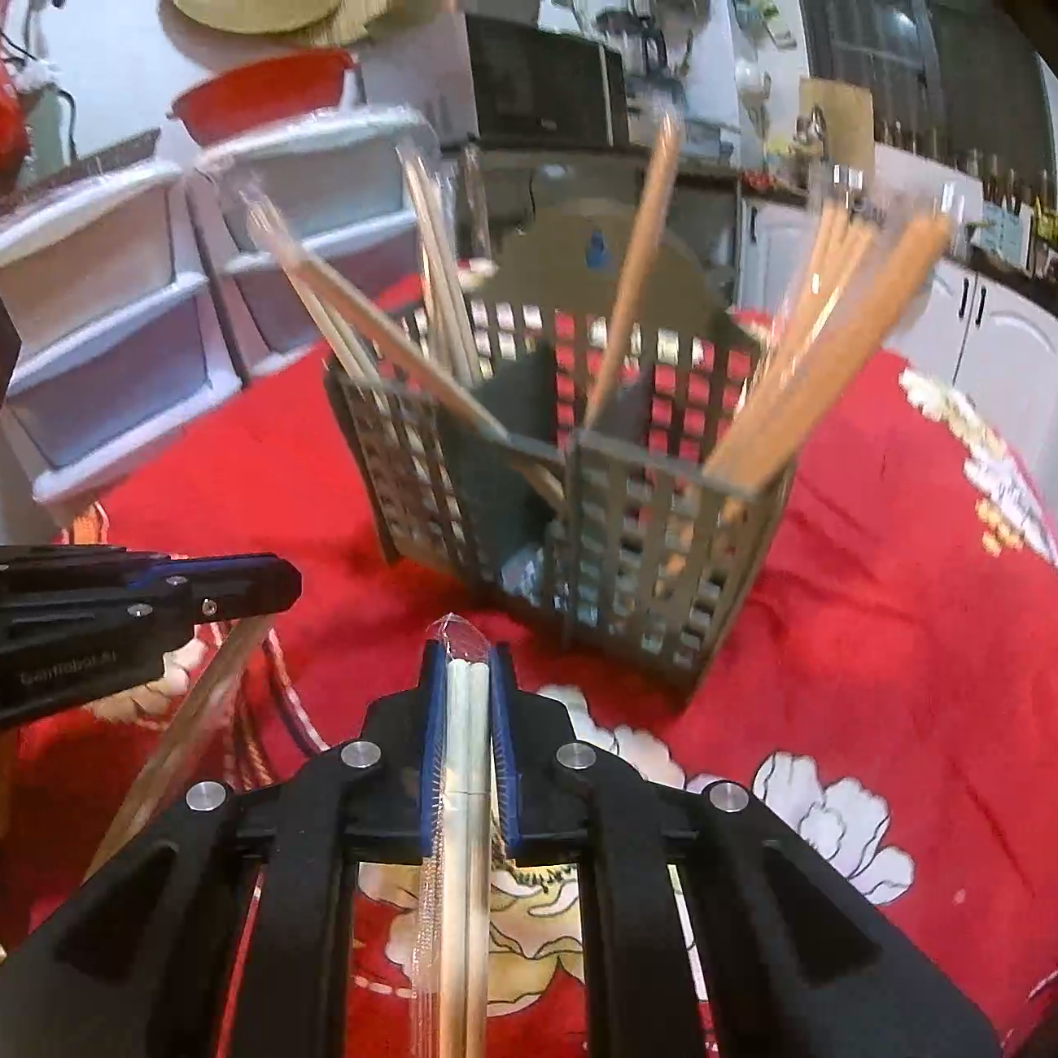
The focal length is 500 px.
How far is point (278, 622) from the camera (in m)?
0.232
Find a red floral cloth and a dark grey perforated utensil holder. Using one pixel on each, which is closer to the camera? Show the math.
Red floral cloth: at (847, 648), depth ≈ 17.2 cm
Dark grey perforated utensil holder: at (450, 504), depth ≈ 20.6 cm
Compare the depths: 17.2 < 20.6
Closer: red floral cloth
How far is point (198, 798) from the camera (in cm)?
6.2
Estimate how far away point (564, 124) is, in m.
0.699
